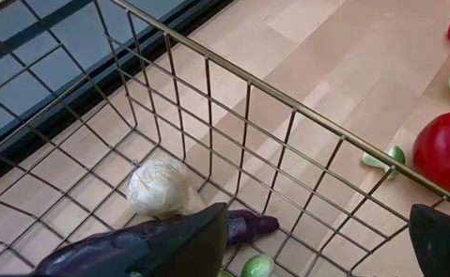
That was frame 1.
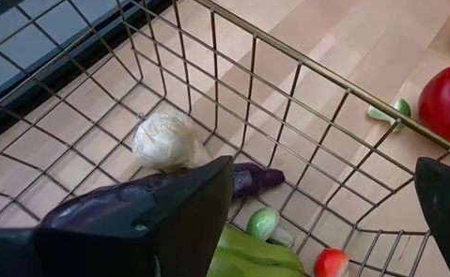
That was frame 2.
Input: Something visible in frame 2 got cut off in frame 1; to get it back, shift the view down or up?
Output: Down.
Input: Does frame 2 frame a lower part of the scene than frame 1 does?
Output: Yes.
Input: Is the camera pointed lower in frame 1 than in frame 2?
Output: No.
